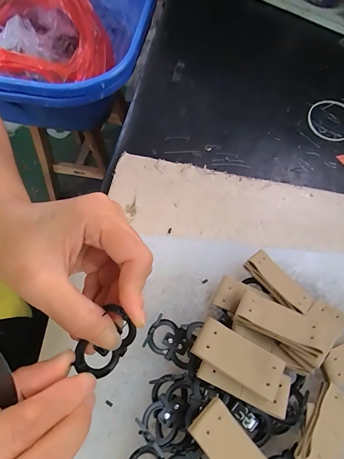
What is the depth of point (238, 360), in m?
0.18
